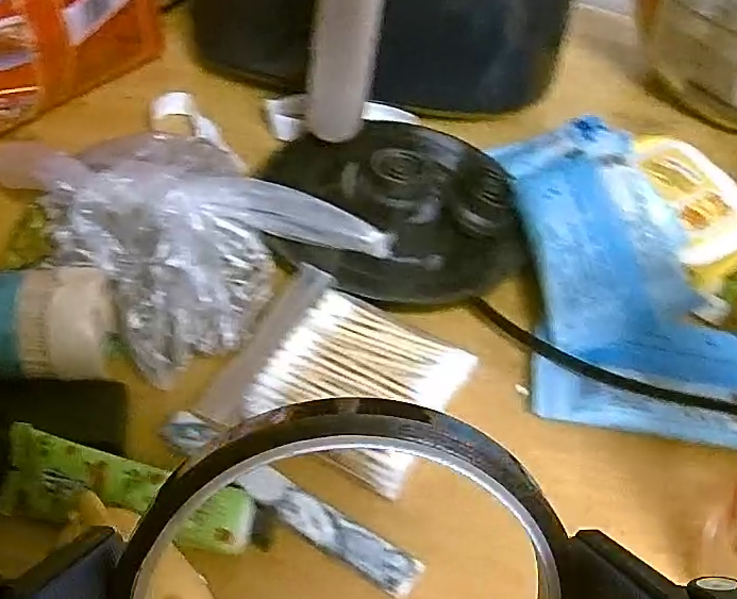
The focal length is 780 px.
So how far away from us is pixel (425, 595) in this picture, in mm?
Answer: 285mm.
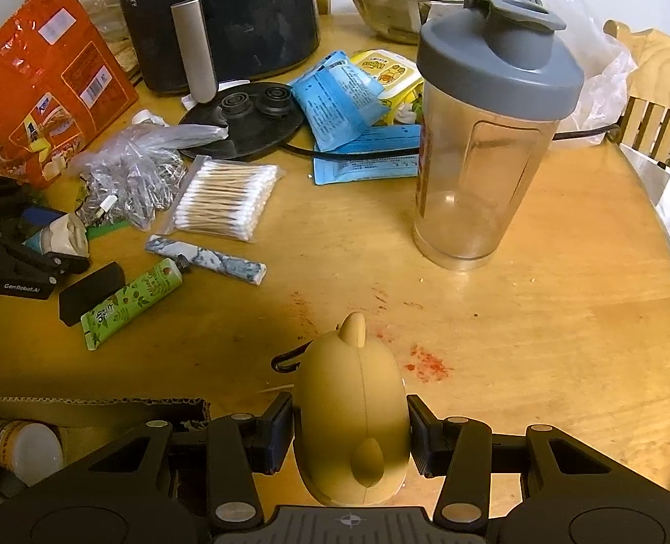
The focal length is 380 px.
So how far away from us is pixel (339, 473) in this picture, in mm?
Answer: 99mm.
